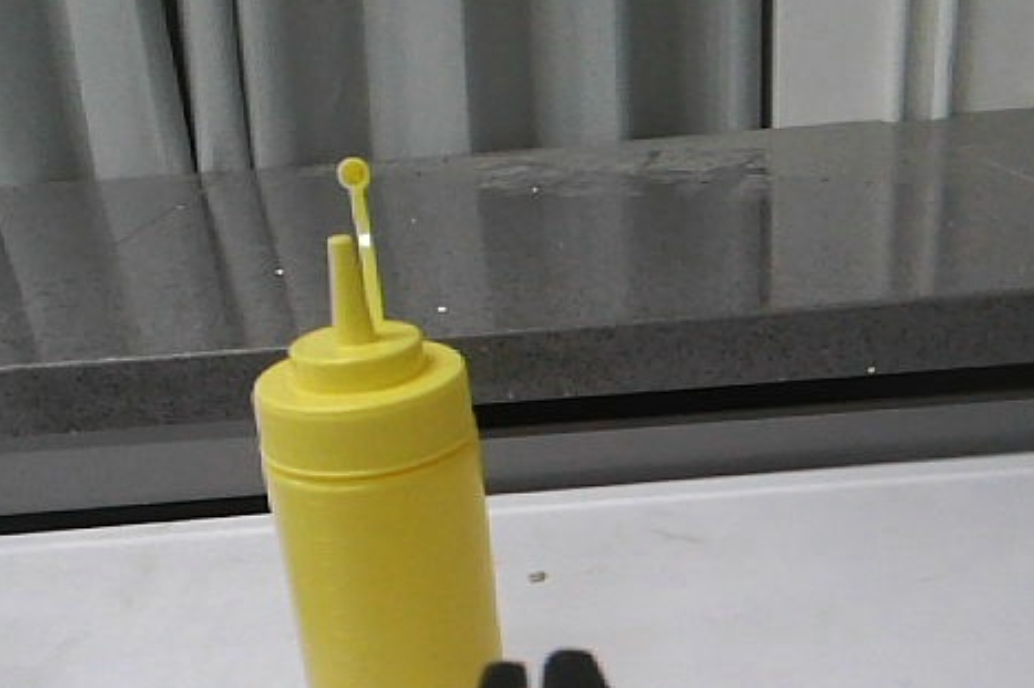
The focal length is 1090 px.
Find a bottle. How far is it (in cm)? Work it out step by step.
Position in the image: (370, 443)
Endpoints: (278, 525), (481, 487)
Size in pixels = sqrt((481 - 278)^2 + (525 - 487)^2) = 207 px
Actual size ≈ 5.9 cm
Distance from the camera = focal length * actual size / size in pixels = 1090 * 5.9 / 207 = 31.1 cm
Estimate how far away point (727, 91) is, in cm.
112.6
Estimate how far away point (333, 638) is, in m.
0.317
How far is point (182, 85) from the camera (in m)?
1.123
